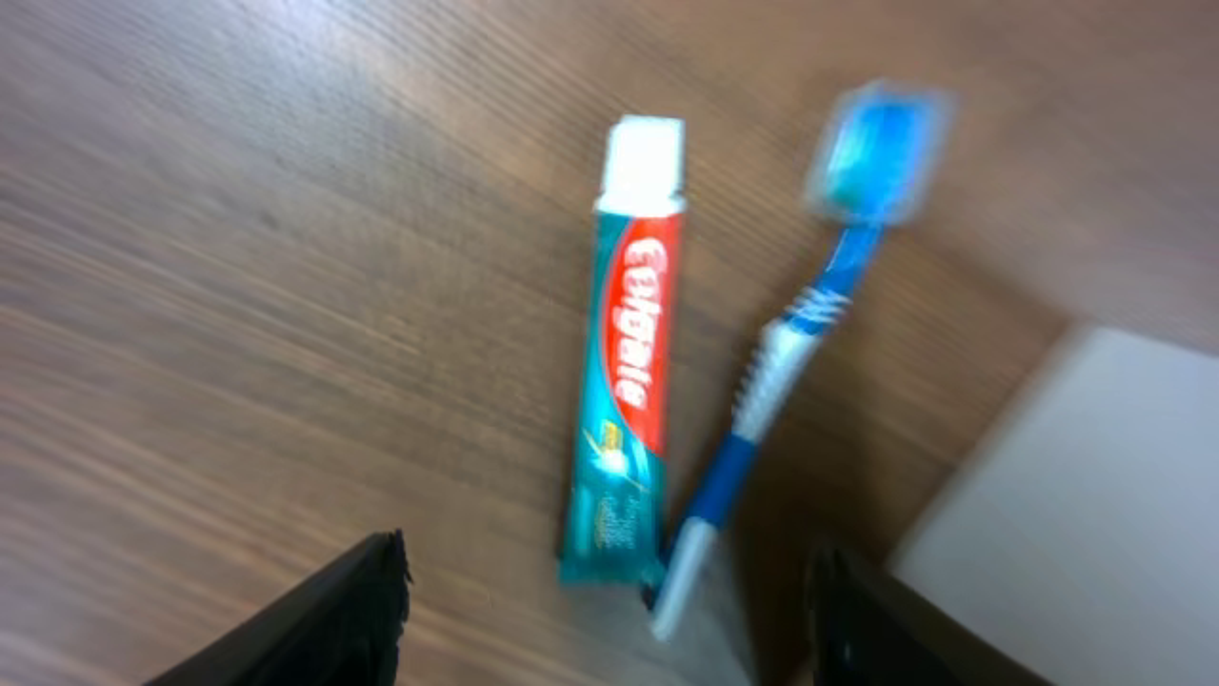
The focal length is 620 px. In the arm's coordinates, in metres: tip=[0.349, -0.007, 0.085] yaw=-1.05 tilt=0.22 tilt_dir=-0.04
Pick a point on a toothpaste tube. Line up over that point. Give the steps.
Toothpaste tube: pixel (612, 536)
Spot straight below the gripper: (570, 367)
Gap right in the image ≈ 0.012 m
Gap up in the image ≈ -0.052 m
Image right, in the arm's axes = (cos(yaw), sin(yaw)) = (cos(-1.05), sin(-1.05)) = (0.498, -0.867)
Image up, in the arm's axes = (-sin(yaw), cos(yaw)) = (0.867, 0.498)
Move = gap right × image right + gap up × image up = 0.012 × (0.498, -0.867) + (-0.052) × (0.867, 0.498) = (-0.039, -0.036) m
Goal = tip + move = (0.349, -0.007) + (-0.039, -0.036) = (0.310, -0.043) m
Distance to move = √((-0.039)² + (-0.036)²) = 0.053 m
Lined up to begin with (within 0.02 m)? 0.053 ≥ 0.02, so no
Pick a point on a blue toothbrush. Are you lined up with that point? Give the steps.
Blue toothbrush: pixel (882, 136)
Spot straight below the gripper: (570, 367)
Gap right in the image ≈ 0.083 m
Gap up in the image ≈ 0.069 m
Image right, in the arm's axes = (cos(yaw), sin(yaw)) = (cos(-1.05), sin(-1.05)) = (0.498, -0.867)
Image up, in the arm's axes = (-sin(yaw), cos(yaw)) = (0.867, 0.498)
Move = gap right × image right + gap up × image up = 0.083 × (0.498, -0.867) + 0.069 × (0.867, 0.498) = (0.101, -0.038) m
Goal = tip + move = (0.349, -0.007) + (0.101, -0.038) = (0.450, -0.045) m
Distance to move = √(0.101² + (-0.038)²) = 0.108 m
Lined up (within 0.02 m)? 0.108 ≥ 0.02, so no
